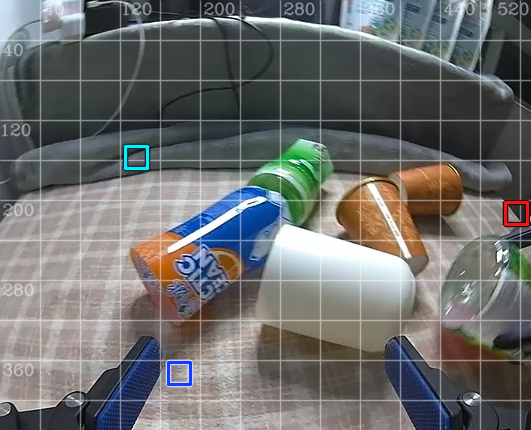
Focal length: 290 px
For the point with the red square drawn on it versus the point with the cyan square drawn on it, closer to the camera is the point with the cyan square drawn on it.
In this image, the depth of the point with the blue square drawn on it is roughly 16.9 centimetres.
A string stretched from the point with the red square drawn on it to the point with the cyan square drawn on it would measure 84.9 centimetres.
